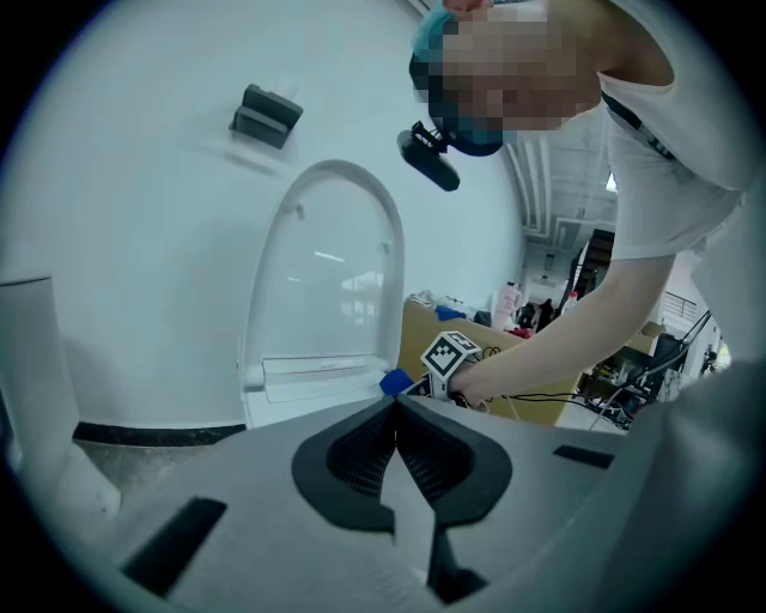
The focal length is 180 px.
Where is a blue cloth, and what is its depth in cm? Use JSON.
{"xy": [397, 382], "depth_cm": 39.1}
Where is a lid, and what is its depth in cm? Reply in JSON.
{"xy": [328, 275], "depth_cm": 40.3}
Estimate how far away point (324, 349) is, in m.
0.41
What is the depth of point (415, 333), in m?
0.85
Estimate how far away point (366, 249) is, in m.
0.47
